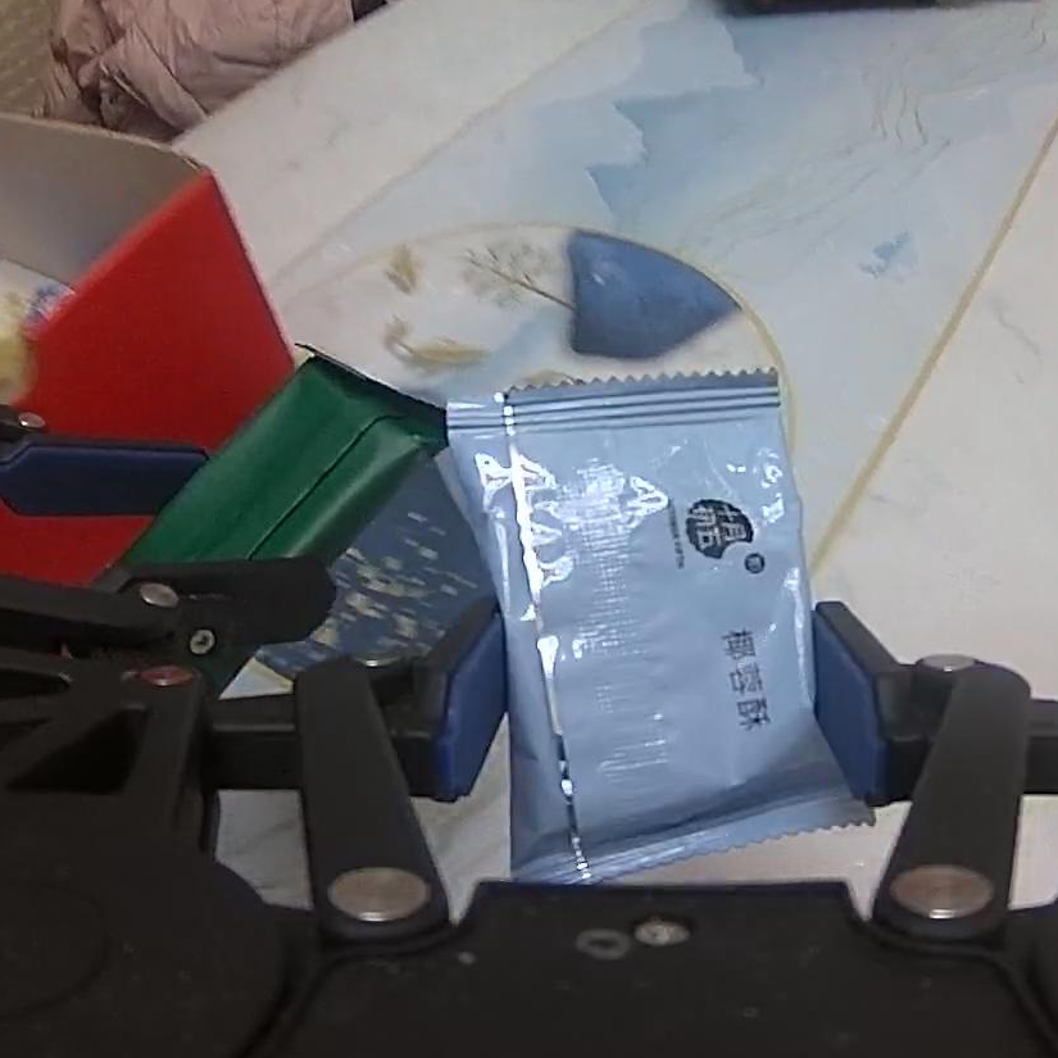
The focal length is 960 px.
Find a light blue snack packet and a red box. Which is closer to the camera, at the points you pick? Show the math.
Light blue snack packet: at (638, 509), depth: about 14.3 cm
Red box: at (160, 341), depth: about 30.2 cm
Compare the depths: 14.3 < 30.2
Answer: light blue snack packet
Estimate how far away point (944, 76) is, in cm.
52.2
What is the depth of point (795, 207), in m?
0.440
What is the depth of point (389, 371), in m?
0.383
